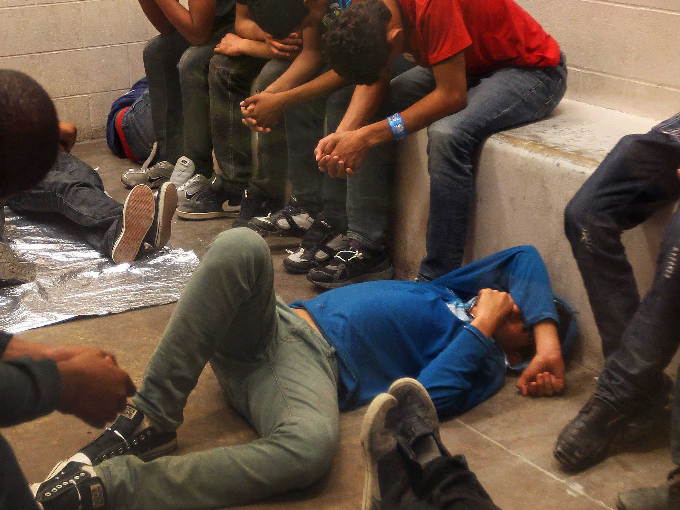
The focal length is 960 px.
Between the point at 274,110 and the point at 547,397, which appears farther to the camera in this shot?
the point at 274,110

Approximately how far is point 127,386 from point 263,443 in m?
0.51

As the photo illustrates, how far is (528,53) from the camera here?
2.39m

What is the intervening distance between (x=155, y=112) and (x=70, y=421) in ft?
5.00

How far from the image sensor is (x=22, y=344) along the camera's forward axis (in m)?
1.02

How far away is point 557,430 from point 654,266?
374 millimetres

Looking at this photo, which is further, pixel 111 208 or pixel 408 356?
pixel 111 208

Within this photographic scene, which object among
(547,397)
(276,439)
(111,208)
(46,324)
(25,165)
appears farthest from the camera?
(111,208)

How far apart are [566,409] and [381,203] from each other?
88 cm

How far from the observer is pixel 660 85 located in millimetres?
2287

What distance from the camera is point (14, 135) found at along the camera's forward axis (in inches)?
36.0

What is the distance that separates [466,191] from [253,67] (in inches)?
34.0

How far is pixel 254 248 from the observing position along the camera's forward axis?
1.60 metres

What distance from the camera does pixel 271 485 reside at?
146 centimetres

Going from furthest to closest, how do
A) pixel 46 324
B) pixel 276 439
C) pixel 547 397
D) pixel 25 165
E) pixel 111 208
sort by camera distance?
pixel 111 208
pixel 46 324
pixel 547 397
pixel 276 439
pixel 25 165

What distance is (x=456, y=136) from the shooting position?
2246 mm

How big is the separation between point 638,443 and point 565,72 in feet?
3.69

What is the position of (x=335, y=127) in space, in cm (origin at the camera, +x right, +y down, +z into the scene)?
(-1, -33, 247)

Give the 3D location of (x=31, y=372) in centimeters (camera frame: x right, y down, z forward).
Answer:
(-31, 12, 96)

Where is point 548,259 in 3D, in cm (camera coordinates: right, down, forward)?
(45, 1, 210)

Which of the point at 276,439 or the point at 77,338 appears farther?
the point at 77,338

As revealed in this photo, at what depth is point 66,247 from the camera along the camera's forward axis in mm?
2642

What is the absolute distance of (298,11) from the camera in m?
2.54
